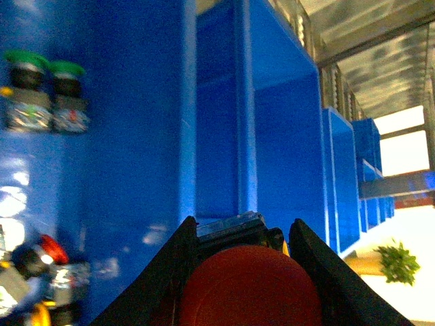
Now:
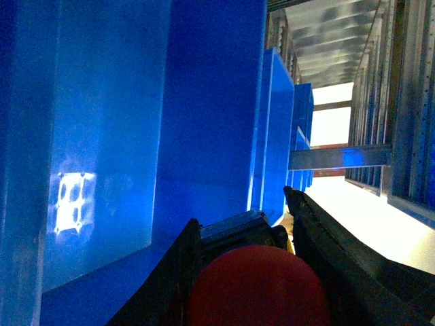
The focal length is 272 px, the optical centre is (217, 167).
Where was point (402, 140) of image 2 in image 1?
out of view
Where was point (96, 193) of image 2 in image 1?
hidden
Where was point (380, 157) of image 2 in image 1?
out of view
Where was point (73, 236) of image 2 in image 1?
hidden
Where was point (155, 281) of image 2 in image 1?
on the gripper
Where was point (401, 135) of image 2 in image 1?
out of view
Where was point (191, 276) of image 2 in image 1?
on the gripper
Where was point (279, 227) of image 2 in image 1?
on the gripper
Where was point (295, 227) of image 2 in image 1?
on the gripper
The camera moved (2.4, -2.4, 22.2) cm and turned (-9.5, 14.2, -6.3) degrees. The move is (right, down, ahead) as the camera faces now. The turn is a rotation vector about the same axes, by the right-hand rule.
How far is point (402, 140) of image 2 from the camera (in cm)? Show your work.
In image 1: out of view, so can't triangulate
Depth ≈ 82.9 cm
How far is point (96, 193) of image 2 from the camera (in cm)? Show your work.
In image 1: hidden, so can't triangulate
Depth ≈ 36.3 cm
